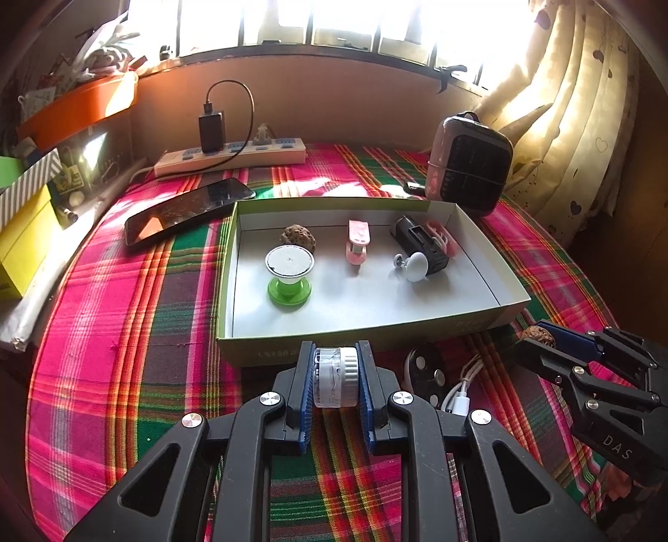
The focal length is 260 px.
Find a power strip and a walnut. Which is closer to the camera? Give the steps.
Power strip: at (284, 151), depth ~ 35.8 cm
Walnut: at (295, 234), depth ~ 20.2 cm
Comparison: 20.2 < 35.8
Closer: walnut
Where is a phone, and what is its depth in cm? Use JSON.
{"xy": [203, 204], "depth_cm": 25.7}
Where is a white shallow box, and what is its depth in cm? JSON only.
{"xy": [370, 302], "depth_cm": 19.8}
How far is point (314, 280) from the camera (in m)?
0.206
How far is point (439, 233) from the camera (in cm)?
25.6
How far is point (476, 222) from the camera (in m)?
0.317
